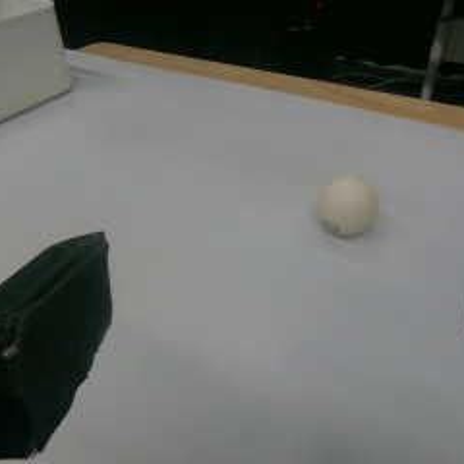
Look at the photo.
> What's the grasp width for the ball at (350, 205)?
The width across the ball at (350, 205) works out to 3.9 cm.
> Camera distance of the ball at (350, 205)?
From the lens, the ball at (350, 205) is about 27.0 cm away.
